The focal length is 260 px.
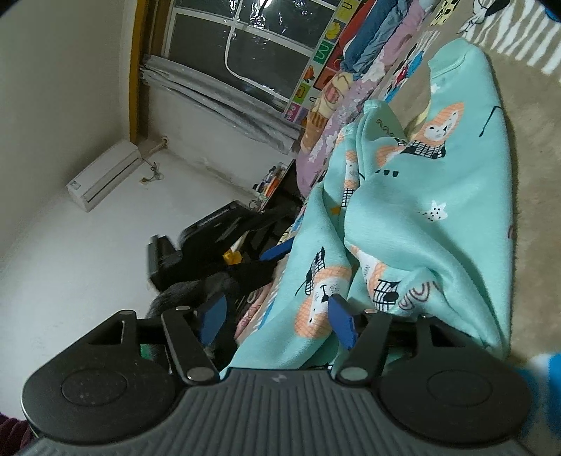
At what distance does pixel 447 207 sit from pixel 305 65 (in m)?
1.78

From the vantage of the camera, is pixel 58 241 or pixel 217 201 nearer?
pixel 58 241

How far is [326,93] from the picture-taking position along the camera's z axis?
3.996 feet

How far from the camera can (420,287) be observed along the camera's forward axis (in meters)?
0.09

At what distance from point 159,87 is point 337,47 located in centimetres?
154.5

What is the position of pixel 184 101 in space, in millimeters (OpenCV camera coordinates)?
(-814, -1184, 1980)

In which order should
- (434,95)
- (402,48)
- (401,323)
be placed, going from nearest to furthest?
(401,323)
(434,95)
(402,48)

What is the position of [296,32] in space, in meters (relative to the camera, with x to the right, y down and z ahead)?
(0.120, -1.327, 1.317)

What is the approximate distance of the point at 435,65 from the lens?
0.19 metres

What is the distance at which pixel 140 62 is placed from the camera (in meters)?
1.73

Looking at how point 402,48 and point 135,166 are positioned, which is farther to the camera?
point 135,166

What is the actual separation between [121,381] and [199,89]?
6.955 feet

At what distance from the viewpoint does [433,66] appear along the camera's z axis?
0.19m

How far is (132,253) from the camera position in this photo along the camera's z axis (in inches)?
73.97

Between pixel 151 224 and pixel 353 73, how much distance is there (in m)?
1.89

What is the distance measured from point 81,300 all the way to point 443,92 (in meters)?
2.21

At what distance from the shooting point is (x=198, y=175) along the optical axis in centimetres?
247.7

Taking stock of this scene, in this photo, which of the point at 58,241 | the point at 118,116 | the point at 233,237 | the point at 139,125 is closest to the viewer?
the point at 233,237

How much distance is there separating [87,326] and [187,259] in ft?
6.09

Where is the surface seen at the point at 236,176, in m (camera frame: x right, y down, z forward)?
(-0.398, -0.572, 2.445)

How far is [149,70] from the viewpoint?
173.3 centimetres

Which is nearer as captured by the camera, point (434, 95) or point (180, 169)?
point (434, 95)

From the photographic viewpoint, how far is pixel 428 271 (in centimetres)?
9.5
